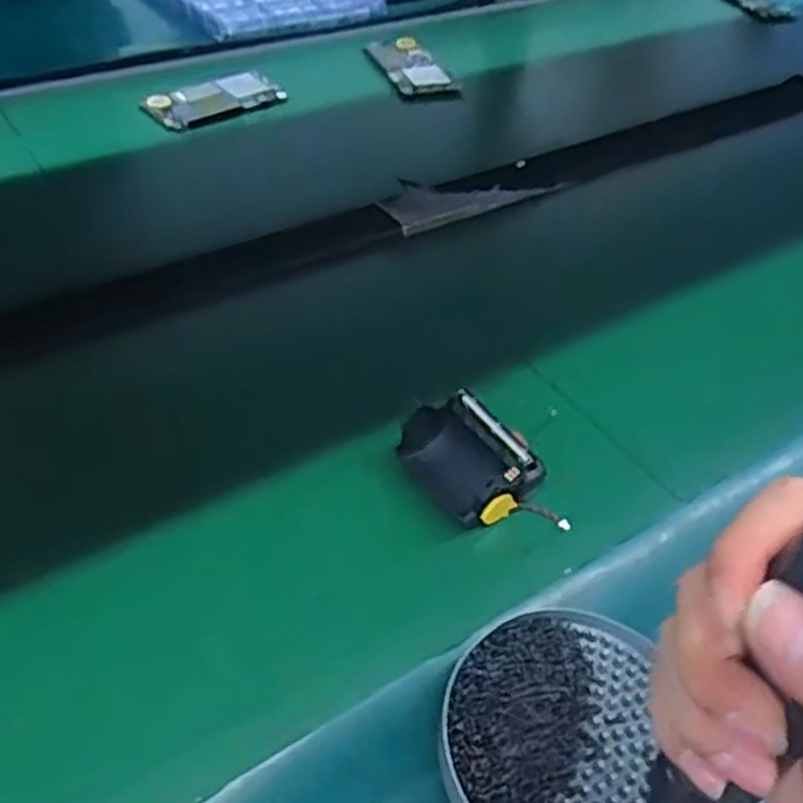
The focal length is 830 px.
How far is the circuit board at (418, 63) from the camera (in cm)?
85.0
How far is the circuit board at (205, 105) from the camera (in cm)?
75.6
